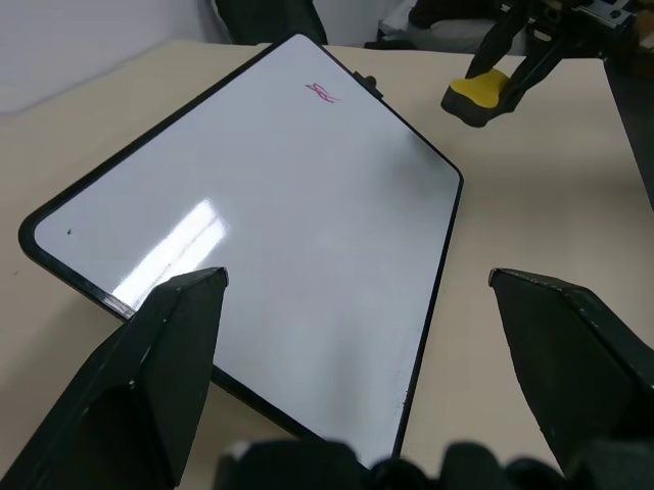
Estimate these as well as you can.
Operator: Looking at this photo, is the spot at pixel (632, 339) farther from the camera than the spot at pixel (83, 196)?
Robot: No
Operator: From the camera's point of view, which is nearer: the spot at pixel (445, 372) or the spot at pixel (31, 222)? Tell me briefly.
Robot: Pretty sure it's the spot at pixel (31, 222).
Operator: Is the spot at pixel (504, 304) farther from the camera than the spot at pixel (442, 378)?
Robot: No
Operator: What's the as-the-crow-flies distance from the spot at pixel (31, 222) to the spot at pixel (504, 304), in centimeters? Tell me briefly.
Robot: The distance is about 18.3 cm.
